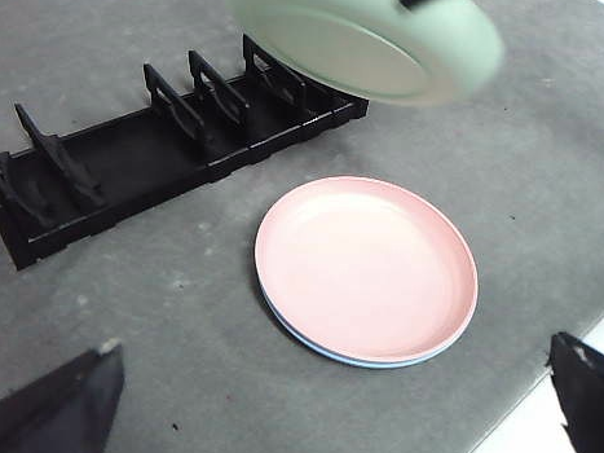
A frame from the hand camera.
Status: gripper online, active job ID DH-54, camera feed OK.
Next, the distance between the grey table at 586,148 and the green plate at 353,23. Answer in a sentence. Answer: Going straight from the grey table at 586,148 to the green plate at 353,23 covers 0.470 metres.
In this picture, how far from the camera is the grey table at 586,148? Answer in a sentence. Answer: Measured from the camera, the grey table at 586,148 is 0.704 metres away.
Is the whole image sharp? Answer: No, partly blurred
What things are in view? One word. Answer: Tableware
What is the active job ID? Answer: The active job ID is DH-54.
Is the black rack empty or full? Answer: The black rack is empty.
